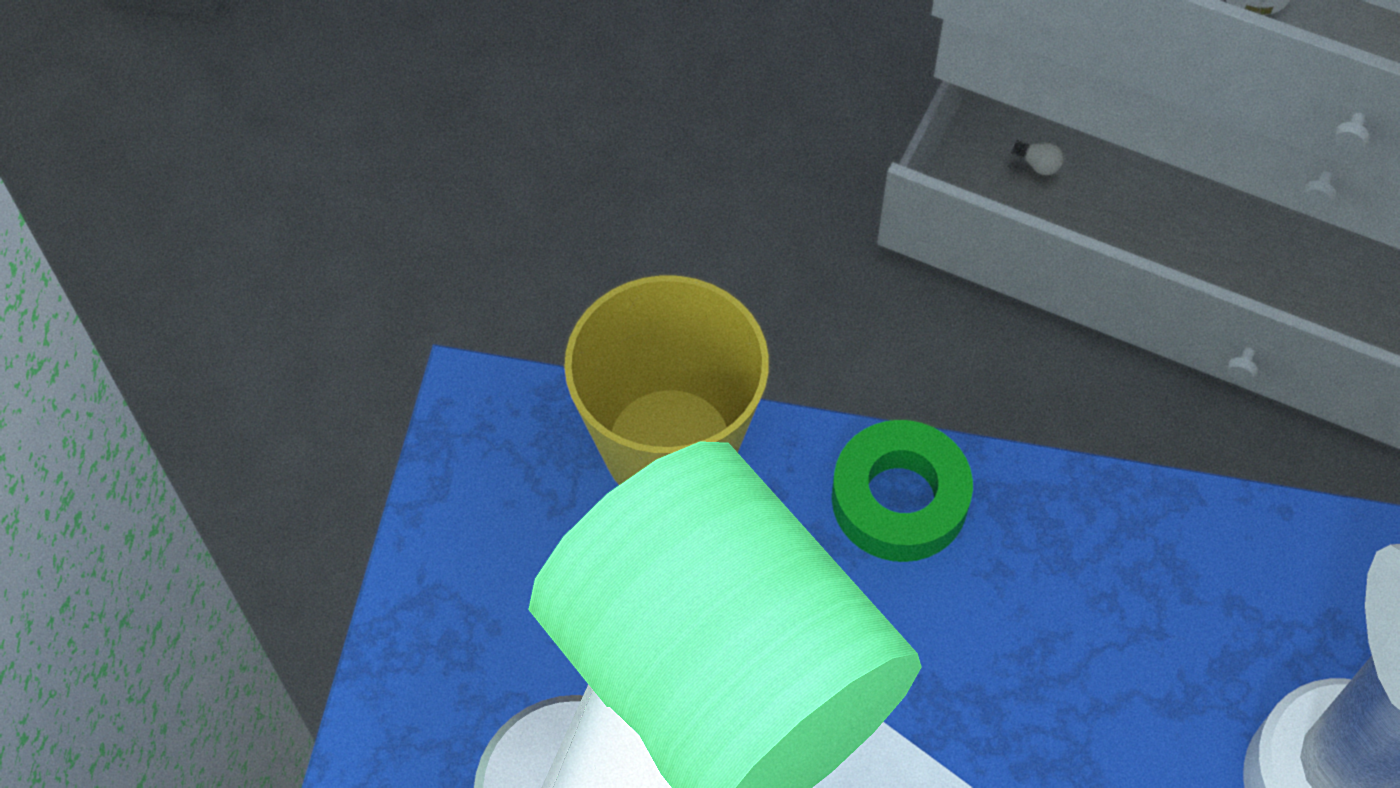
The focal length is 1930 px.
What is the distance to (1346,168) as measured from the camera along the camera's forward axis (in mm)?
1738

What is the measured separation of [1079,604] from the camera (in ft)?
2.858

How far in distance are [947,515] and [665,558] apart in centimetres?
46.7

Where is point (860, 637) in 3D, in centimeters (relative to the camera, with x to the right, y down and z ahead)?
(3.5, 5.2, 41.6)

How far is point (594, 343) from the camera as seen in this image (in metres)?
0.864

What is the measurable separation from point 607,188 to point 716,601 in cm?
162.2

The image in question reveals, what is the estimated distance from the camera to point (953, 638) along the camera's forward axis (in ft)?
2.833

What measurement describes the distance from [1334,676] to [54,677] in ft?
2.181

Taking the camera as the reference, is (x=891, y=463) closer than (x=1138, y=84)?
Yes

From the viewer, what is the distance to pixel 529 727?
729 millimetres

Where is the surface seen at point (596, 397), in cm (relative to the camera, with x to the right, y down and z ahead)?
(-4.7, 0.2, 88.1)

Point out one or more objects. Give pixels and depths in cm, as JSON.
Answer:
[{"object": "cup", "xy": [665, 370], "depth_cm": 90.8}]

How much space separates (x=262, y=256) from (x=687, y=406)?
115.7 cm

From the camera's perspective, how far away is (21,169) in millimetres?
2027

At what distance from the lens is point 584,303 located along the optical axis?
1.947 metres

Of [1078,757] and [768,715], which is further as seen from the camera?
[1078,757]

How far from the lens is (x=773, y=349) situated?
1921 mm
